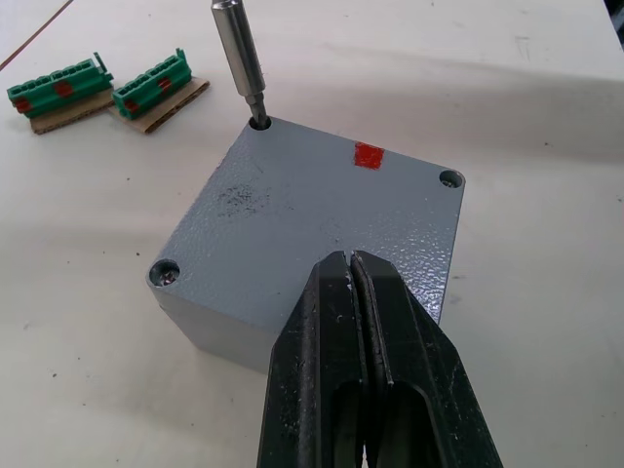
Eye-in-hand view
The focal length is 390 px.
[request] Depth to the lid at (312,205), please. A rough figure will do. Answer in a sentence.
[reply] Its depth is about 117mm.
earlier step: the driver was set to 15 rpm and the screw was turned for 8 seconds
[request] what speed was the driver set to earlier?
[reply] 15 rpm
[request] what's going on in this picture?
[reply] a metal screwdriver bit is in a corner hole of a grey box on a white surface, with black gripper jaws in front and two green parts off to the side.
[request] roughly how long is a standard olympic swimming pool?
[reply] 50 metres
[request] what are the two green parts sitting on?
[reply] pieces of cardboard
